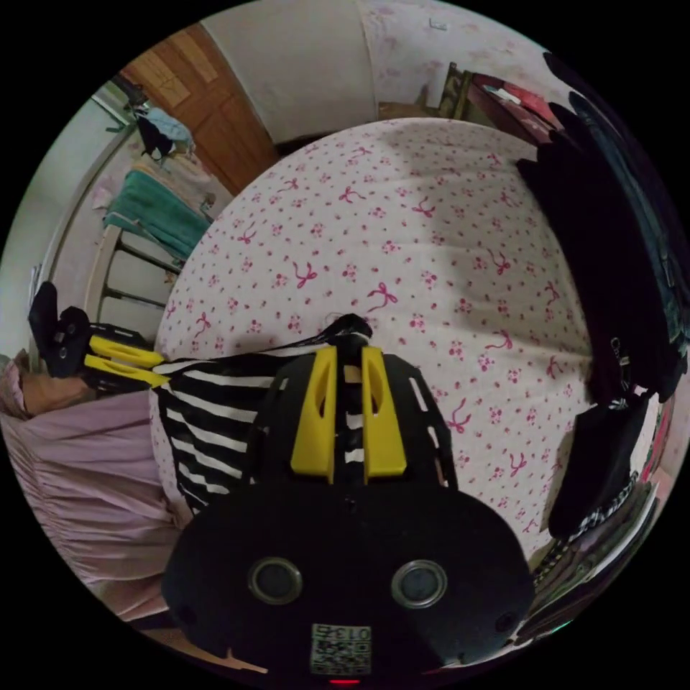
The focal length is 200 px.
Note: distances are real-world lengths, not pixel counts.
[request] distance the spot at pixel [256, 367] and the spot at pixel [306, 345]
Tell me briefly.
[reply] Best guess: 0.048m.
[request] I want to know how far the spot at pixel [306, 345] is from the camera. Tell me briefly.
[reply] Looks like 0.162m.
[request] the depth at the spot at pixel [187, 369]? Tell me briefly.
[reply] 0.163m, roughly.
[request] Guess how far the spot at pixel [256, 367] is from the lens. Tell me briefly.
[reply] Around 0.161m.
